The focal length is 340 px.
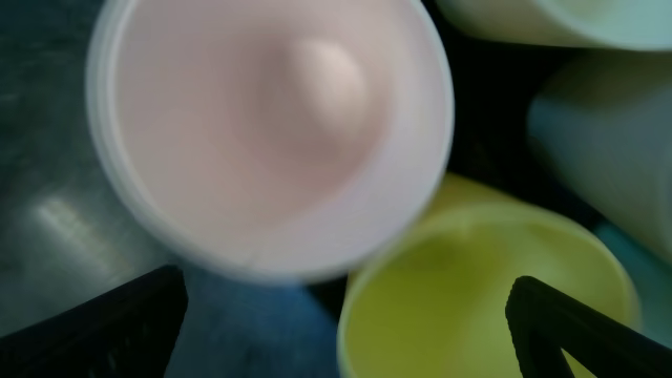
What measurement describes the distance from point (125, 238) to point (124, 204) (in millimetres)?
19

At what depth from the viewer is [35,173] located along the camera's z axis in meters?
0.17

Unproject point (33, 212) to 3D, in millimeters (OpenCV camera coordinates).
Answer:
(-153, 12, 174)

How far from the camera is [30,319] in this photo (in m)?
0.19

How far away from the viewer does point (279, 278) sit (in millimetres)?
88

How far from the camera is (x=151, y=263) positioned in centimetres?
18.2

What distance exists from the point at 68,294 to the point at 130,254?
4.4 cm

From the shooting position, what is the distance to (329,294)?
0.623ft

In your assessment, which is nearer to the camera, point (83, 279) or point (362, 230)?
point (362, 230)

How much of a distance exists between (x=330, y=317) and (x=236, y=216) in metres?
0.12

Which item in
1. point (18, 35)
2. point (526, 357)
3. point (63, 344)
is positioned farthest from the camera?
point (18, 35)

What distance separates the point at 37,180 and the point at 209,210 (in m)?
0.14

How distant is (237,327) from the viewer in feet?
0.63

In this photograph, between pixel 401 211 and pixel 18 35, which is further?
pixel 18 35

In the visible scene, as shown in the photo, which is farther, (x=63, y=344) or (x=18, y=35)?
(x=18, y=35)

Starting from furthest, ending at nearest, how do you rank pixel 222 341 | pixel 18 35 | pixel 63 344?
pixel 222 341 > pixel 18 35 > pixel 63 344

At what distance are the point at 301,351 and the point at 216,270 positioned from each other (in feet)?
0.23

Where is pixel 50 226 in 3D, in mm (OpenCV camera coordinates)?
(-145, 19, 176)

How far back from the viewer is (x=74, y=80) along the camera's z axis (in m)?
0.16

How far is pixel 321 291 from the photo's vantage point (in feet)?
0.62

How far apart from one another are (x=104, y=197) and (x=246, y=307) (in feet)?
0.31

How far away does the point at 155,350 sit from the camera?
87 millimetres

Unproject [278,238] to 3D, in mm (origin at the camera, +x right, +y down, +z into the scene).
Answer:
(-13, 13, 91)
